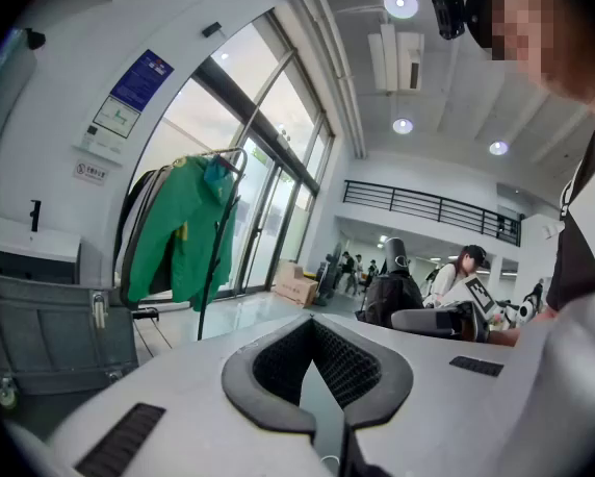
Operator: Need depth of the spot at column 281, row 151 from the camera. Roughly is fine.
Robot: 244 cm
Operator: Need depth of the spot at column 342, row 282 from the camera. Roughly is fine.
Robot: 489 cm
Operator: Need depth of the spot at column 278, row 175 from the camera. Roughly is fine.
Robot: 259 cm
